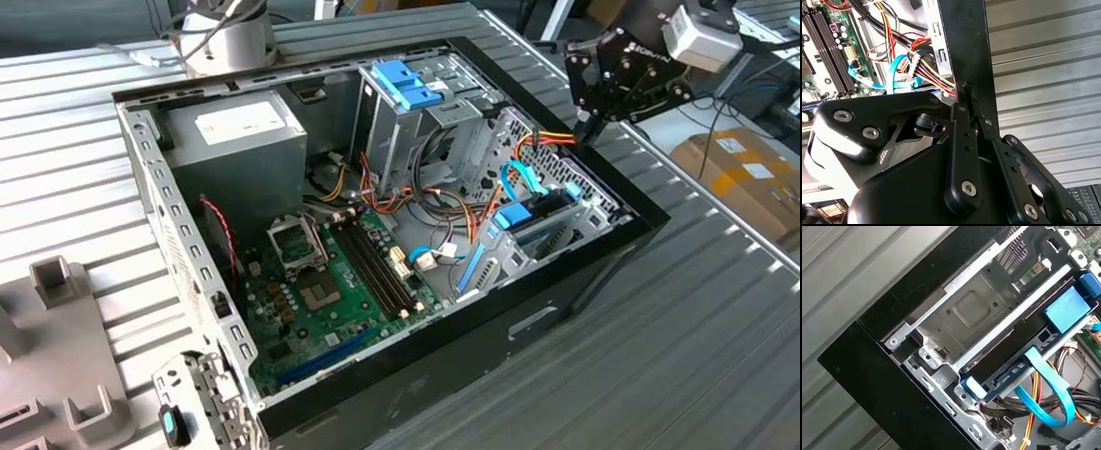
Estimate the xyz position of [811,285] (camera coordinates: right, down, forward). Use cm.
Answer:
(-16.8, -6.3, 35.1)

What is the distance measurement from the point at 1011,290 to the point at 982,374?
6.91 inches

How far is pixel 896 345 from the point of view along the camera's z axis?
17.9cm

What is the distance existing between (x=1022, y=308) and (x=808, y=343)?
0.277m

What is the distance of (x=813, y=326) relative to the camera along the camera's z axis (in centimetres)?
35.1

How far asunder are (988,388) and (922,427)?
0.053 meters

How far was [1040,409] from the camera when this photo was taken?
227 millimetres

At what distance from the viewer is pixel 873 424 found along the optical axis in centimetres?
34.9

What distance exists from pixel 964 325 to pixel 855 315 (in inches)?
5.28

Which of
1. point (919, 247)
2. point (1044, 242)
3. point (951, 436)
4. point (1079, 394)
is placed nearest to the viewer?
point (951, 436)

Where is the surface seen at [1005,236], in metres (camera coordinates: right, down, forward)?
(0.034, -0.063, 0.179)

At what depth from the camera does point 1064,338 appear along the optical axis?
0.194 meters

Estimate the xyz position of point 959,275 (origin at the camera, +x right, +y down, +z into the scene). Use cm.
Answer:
(0.5, -3.9, 17.8)

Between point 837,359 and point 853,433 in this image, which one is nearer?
point 837,359

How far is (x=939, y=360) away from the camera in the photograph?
0.621ft

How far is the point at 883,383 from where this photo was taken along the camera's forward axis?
17.3 centimetres

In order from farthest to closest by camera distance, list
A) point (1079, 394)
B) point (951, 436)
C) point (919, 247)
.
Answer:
point (919, 247)
point (1079, 394)
point (951, 436)

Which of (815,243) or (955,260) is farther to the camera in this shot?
(815,243)

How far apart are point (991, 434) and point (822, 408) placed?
256 millimetres

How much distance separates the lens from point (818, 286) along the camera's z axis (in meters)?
0.351

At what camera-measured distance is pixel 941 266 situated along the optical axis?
0.172 metres

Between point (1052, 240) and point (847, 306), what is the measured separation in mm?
252

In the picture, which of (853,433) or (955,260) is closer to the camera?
(955,260)
